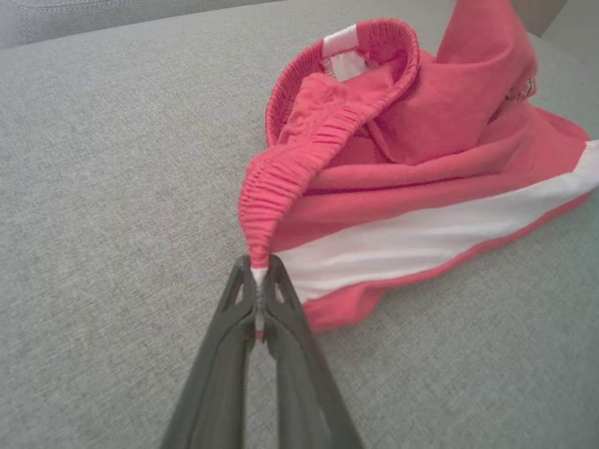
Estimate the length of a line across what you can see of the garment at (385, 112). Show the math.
Physical span ~ 13.6 cm
Opposite edges: (343, 30), (463, 261)
Span in the image = sqrt((463 - 343)**2 + (261 - 30)**2) = 260 px
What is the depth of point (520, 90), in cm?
12.9
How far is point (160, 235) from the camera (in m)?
0.144
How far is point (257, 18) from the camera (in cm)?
30.0
